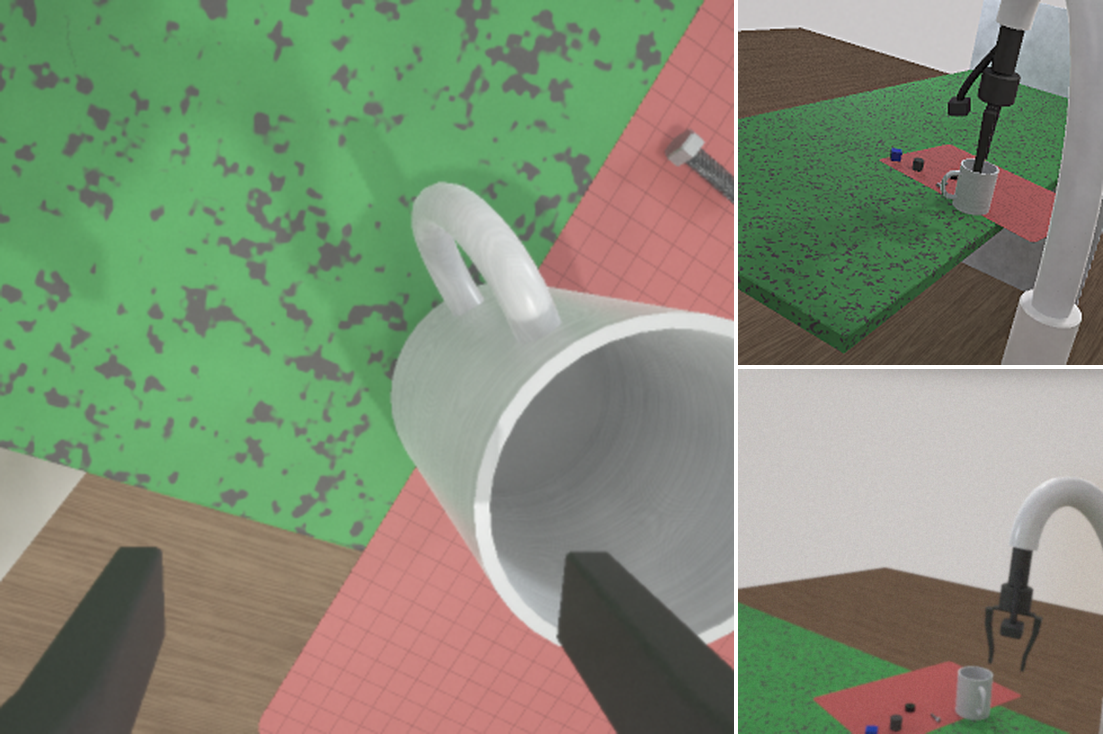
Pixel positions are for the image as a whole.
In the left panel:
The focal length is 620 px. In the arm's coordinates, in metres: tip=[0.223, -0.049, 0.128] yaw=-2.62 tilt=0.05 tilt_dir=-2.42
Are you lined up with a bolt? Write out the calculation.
Bolt: at (705, 166)
Where the gripper would land: (312, 403)
Gap right in the picture ≈ 0.119 m
Gap up in the picture ≈ 0.077 m
Picture right, in the arm's axes = (cos(yaw), sin(yaw)) = (cos(-2.62), sin(-2.62)) = (-0.867, -0.498)
Picture up, in the arm's axes = (-sin(yaw), cos(yaw)) = (0.498, -0.867)
Move = gap right × picture right + gap up × picture up = 0.119 × (-0.867, -0.498) + 0.077 × (0.498, -0.867) = (-0.065, -0.126) m
Goal = tip + move = (0.223, -0.049) + (-0.065, -0.126) = (0.158, -0.175) m
Length of the move = √((-0.065)² + (-0.126)²) = 0.142 m
Lined up (within 0.02 m)? 0.142 ≥ 0.02, so no
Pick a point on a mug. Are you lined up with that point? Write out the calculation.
Mug: at (601, 436)
Where the gripper would land: (312, 403)
Gap right in the picture ≈ 0.094 m
Gap up in the picture ≈ -0.009 m
Picture right, in the arm's axes = (cos(yaw), sin(yaw)) = (cos(-2.62), sin(-2.62)) = (-0.867, -0.498)
Picture up, in the arm's axes = (-sin(yaw), cos(yaw)) = (0.498, -0.867)
Move = gap right × picture right + gap up × picture up = 0.094 × (-0.867, -0.498) + (-0.009) × (0.498, -0.867) = (-0.086, -0.039) m
Goal = tip + move = (0.223, -0.049) + (-0.086, -0.039) = (0.137, -0.088) m
Length of the move = √((-0.086)² + (-0.039)²) = 0.094 m
Lined up (within 0.02 m)? 0.094 ≥ 0.02, so no
